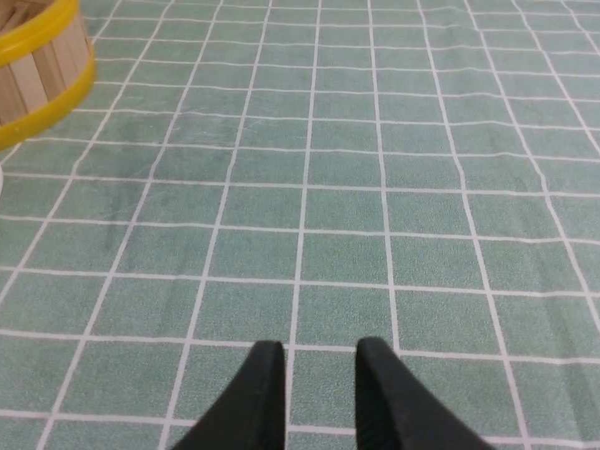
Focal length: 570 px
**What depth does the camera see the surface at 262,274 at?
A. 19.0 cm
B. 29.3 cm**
B

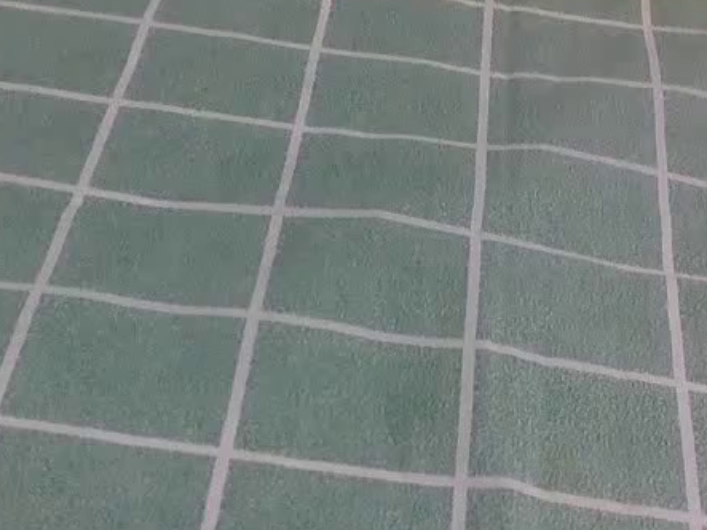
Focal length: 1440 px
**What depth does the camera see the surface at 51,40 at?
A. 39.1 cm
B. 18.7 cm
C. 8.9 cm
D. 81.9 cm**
A

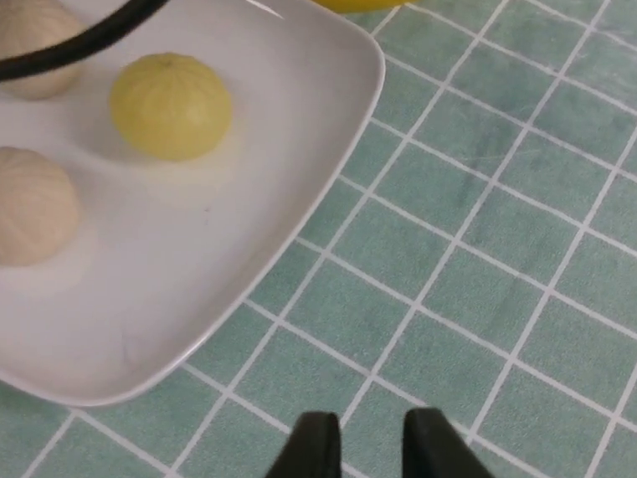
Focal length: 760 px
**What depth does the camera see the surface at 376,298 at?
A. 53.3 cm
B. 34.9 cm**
B

